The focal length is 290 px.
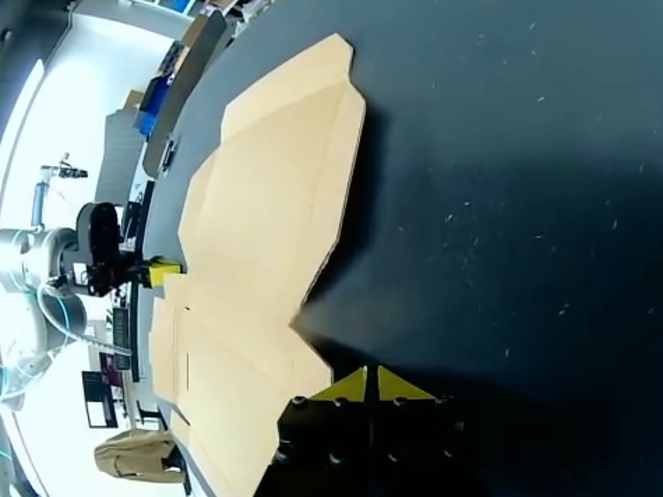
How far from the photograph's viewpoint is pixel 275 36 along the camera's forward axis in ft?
0.881

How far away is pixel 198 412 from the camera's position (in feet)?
0.815

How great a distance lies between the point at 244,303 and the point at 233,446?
0.401 feet

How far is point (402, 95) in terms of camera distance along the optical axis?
119 mm

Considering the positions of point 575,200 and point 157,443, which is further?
point 157,443

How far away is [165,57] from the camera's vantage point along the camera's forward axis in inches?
92.26

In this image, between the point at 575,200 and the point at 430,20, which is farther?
the point at 430,20

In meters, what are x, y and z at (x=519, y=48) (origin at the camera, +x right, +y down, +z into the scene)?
(0.070, -0.083, 0.079)

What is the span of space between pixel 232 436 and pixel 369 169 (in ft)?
0.708

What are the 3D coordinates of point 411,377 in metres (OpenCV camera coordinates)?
(0.027, 0.046, 0.094)

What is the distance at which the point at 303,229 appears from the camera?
149mm

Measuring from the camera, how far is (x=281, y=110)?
20.1 centimetres

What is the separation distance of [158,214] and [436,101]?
604mm

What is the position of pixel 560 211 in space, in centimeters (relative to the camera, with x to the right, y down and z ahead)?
(6.6, -1.2, 6.6)

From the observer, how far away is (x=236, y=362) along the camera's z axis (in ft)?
0.621

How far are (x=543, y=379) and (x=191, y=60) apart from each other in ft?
7.347

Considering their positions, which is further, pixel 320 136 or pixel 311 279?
pixel 320 136

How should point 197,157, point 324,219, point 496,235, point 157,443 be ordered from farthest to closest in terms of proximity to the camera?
point 157,443 → point 197,157 → point 324,219 → point 496,235

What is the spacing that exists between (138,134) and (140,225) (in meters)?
1.783

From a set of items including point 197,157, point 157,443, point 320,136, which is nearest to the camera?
point 320,136

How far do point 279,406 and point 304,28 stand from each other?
30.1 centimetres

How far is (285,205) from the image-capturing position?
0.548 feet

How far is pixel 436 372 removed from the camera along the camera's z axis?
0.287 feet
